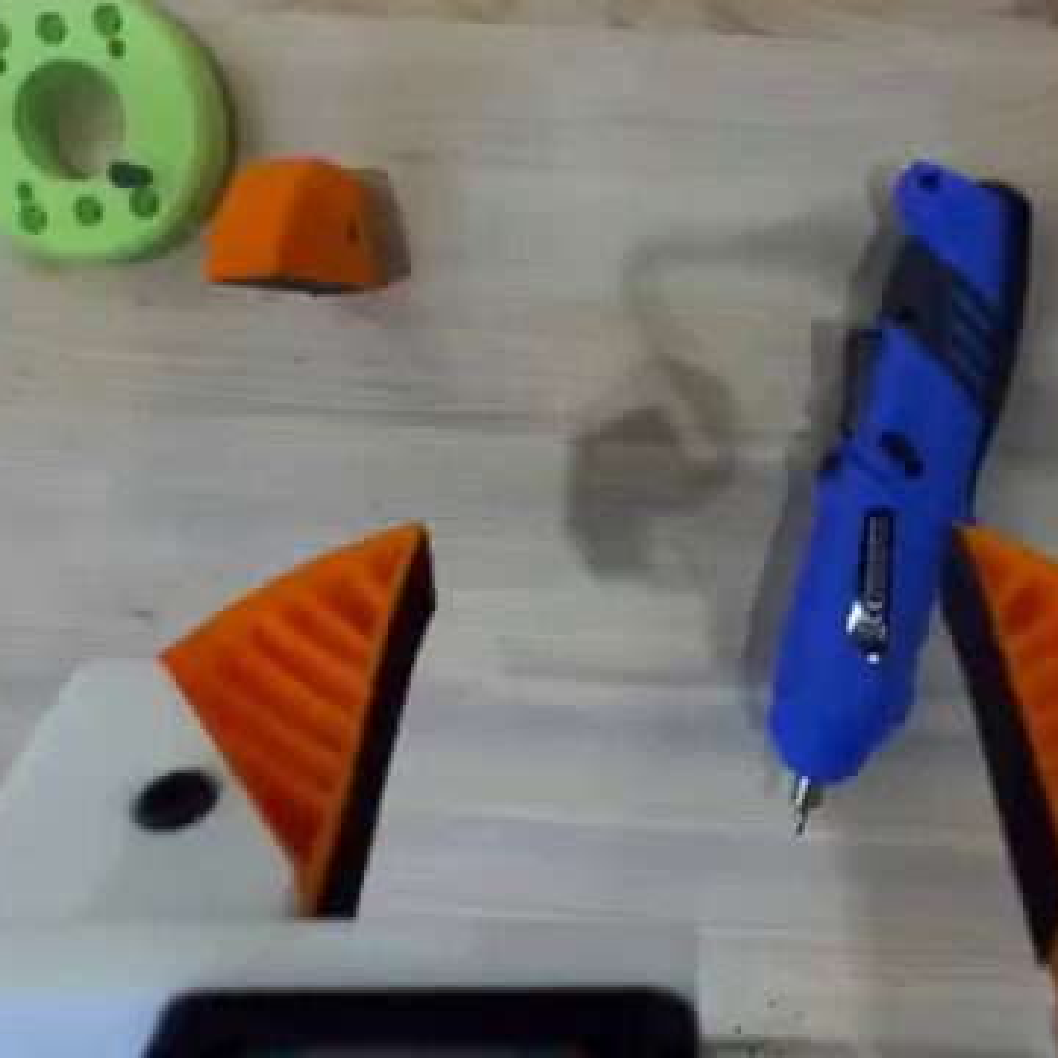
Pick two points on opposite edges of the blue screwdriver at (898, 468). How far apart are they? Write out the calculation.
True size ≈ 23.0 cm
Edge pixels: (797, 823), (980, 182)
Size in the image = sqrt((980 - 797)^2 + (823 - 182)^2) = 667 px
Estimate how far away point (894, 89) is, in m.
0.357
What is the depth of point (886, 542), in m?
0.340
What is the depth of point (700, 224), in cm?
36.6
